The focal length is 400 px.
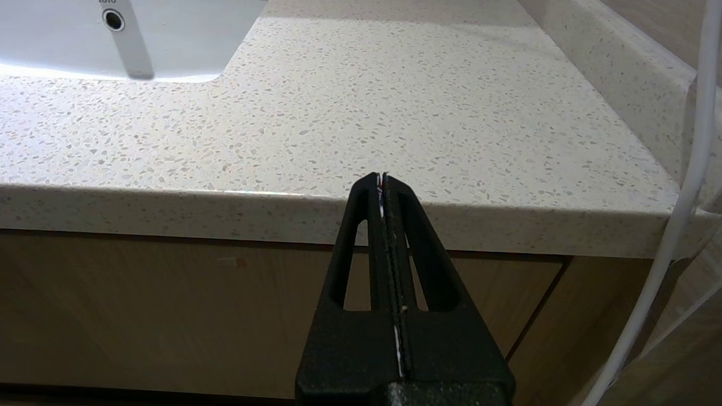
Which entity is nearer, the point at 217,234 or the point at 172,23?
the point at 217,234

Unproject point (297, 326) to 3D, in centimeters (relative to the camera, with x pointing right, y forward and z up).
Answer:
(-5.4, 33.0, -10.2)

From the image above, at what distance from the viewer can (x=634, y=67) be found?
0.286m

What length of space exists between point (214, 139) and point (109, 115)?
85 millimetres

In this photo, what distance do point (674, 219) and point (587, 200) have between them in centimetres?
4.5

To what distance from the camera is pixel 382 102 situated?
11.76 inches

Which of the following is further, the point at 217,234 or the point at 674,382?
the point at 674,382

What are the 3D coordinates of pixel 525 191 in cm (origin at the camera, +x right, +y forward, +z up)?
(9.4, 23.1, 0.6)

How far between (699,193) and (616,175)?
0.040 metres

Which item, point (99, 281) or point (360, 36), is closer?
point (99, 281)

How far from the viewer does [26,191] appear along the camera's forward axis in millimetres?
220

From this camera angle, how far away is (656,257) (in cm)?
23.6

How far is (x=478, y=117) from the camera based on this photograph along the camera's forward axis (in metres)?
0.288

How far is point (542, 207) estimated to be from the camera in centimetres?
22.2

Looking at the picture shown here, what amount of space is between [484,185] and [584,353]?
0.734ft

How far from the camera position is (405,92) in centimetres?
31.1

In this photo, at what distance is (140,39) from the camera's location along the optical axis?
23.64 inches
